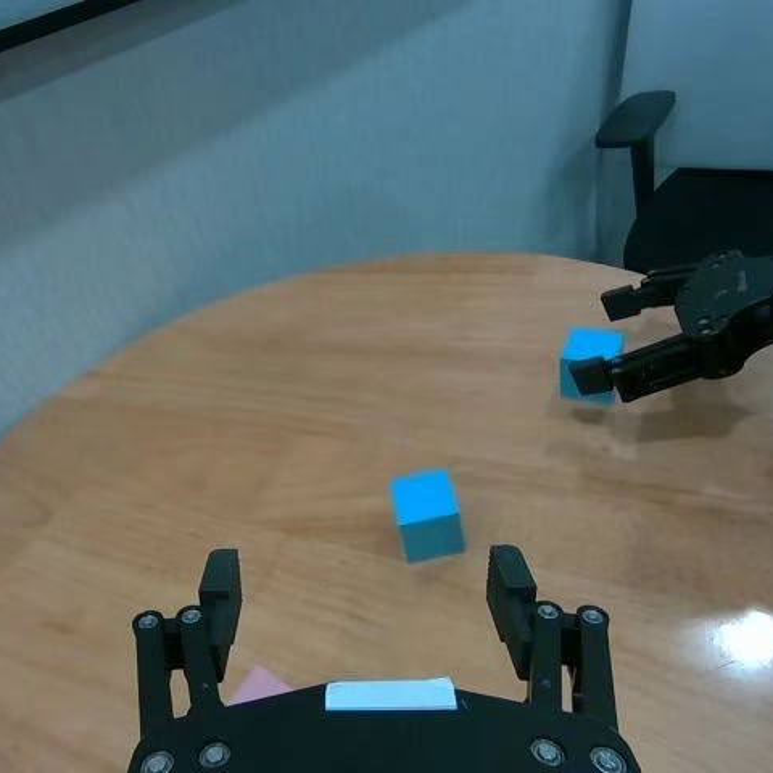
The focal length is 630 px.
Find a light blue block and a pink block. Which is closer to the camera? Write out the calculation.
Light blue block: at (425, 506), depth ≈ 30.4 cm
Pink block: at (258, 683), depth ≈ 25.4 cm
Compare the depths: 25.4 < 30.4
Answer: pink block
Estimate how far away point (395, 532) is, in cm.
33.5
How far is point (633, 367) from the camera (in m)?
0.31
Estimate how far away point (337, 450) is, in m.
0.39
